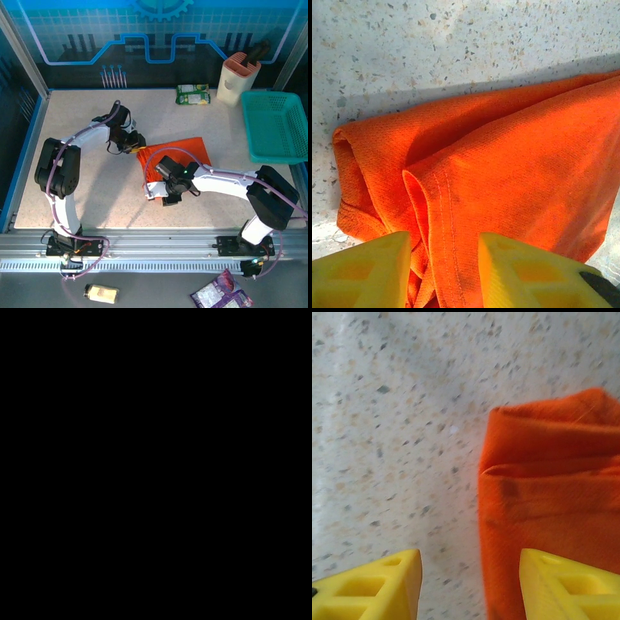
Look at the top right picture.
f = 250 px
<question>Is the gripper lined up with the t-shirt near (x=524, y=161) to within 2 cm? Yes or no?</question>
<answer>no</answer>
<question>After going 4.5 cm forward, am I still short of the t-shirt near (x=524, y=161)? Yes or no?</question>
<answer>yes</answer>
